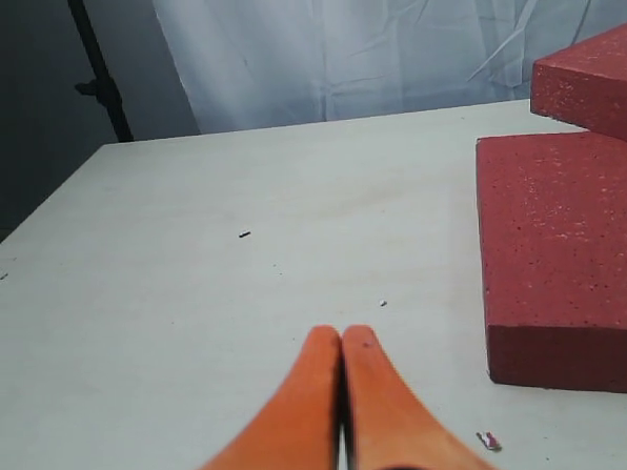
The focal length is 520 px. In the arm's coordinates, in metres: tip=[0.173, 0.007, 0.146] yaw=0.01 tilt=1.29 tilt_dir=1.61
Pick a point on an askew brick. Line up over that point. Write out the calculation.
Askew brick: pixel (572, 264)
Spot straight below the gripper: below the image
Error right in the image: about 0.132 m
Error up in the image: about 0.167 m
Image right, in the arm's axes = (cos(yaw), sin(yaw)) = (cos(0.01), sin(0.01)) = (1.000, 0.010)
Image up, in the arm's axes = (-sin(yaw), cos(yaw)) = (-0.010, 1.000)
Move = error right * image right + error up * image up = 0.132 * (1.000, 0.010) + 0.167 * (-0.010, 1.000) = (0.130, 0.168) m
New position = tip + move = (0.173, 0.007) + (0.130, 0.168) = (0.303, 0.175) m
Length of the move = sqrt(0.130^2 + 0.168^2) = 0.212 m
Lined up before the move (within 0.02 m)? 0.212 >= 0.02, so no
